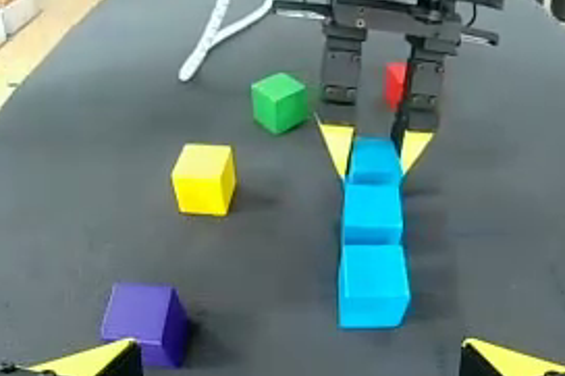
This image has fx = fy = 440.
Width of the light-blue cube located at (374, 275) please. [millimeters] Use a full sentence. The span of the light-blue cube located at (374, 275) from edge to edge is 31 millimeters.
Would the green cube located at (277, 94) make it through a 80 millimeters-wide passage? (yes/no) Yes.
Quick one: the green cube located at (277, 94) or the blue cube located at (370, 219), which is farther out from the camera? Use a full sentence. Between the blue cube located at (370, 219) and the green cube located at (277, 94), the object deeper in the scene is the green cube.
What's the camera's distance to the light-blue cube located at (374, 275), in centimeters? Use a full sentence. The light-blue cube located at (374, 275) sits 19.9 centimeters from the camera.
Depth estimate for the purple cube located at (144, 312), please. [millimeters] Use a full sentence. The distance between the lens and the purple cube located at (144, 312) is 180 millimeters.
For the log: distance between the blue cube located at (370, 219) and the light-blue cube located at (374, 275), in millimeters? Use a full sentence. The blue cube located at (370, 219) and the light-blue cube located at (374, 275) are 36 millimeters apart.
